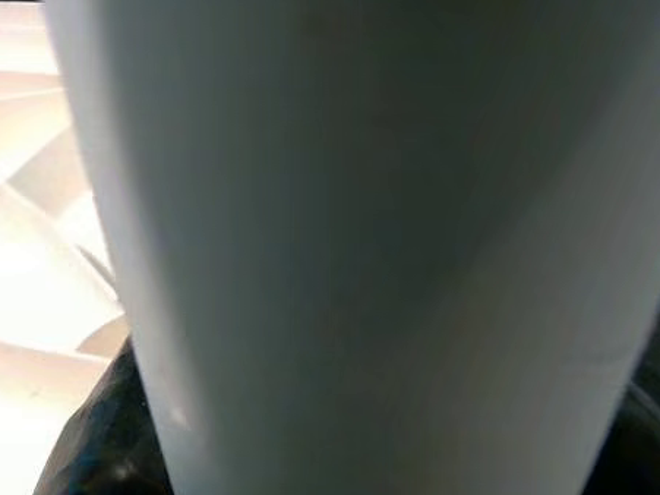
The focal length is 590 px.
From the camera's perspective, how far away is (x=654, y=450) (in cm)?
6.5

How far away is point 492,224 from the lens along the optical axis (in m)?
0.049

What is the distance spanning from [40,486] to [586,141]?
6.2 cm

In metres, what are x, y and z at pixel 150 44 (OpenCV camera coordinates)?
(-0.015, -0.016, 0.046)

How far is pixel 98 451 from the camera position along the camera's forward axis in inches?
2.36

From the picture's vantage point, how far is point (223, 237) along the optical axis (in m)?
0.051

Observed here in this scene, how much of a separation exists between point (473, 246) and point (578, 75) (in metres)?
0.015

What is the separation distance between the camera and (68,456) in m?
0.061

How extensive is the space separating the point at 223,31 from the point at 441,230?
0.023 meters

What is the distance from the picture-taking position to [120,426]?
6.2 cm

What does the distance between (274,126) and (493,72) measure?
1.7cm

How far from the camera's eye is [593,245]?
0.055 meters

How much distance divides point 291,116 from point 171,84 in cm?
1.1

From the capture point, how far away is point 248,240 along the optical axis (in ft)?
0.166

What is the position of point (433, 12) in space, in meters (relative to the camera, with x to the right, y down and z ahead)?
(0.007, -0.016, 0.041)

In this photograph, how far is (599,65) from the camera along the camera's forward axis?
4.6cm

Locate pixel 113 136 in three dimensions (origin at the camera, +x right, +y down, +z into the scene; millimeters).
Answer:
(-20, -10, 53)
